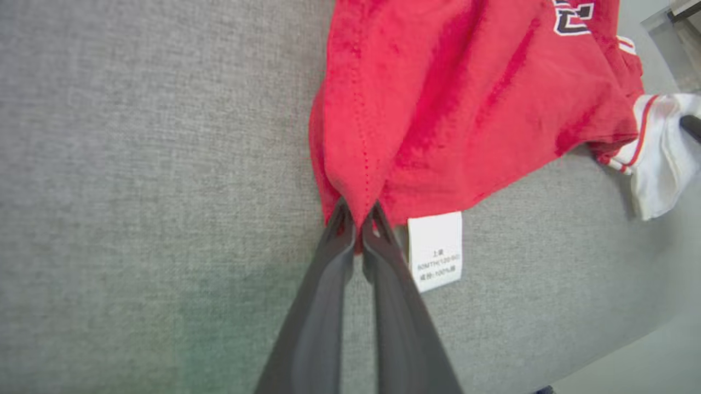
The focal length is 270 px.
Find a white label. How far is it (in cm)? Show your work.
Position in the image: (434, 230)
Edge pixels: (434, 216), (437, 287)
Size in pixels = √((437 - 434)² + (287 - 216)²) = 71 px
Actual size ≈ 3.0 cm
Distance from the camera = focal length × actual size / size in pixels = 270 × 3.0 / 71 = 11.4 cm
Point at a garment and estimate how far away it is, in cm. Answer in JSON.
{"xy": [473, 85], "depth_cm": 12.4}
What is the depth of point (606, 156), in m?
0.182
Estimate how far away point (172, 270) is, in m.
0.083
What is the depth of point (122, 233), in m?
0.079
